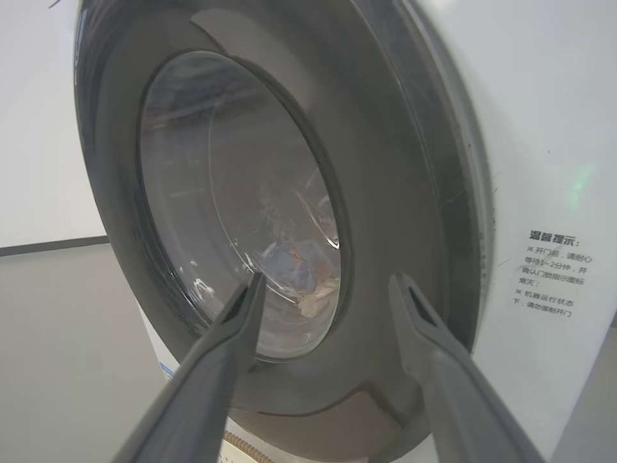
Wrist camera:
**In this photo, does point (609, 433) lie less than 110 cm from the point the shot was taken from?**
Yes

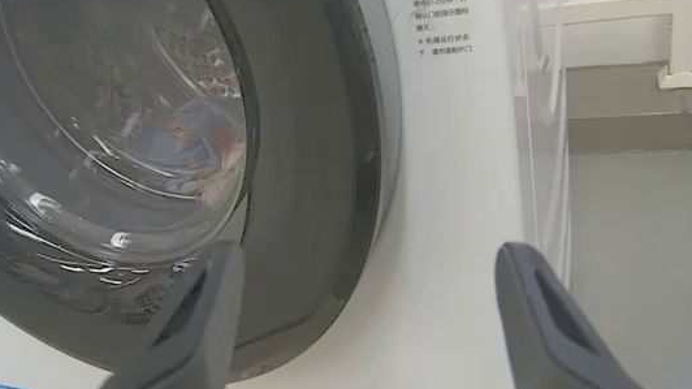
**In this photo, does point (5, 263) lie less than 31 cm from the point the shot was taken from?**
No

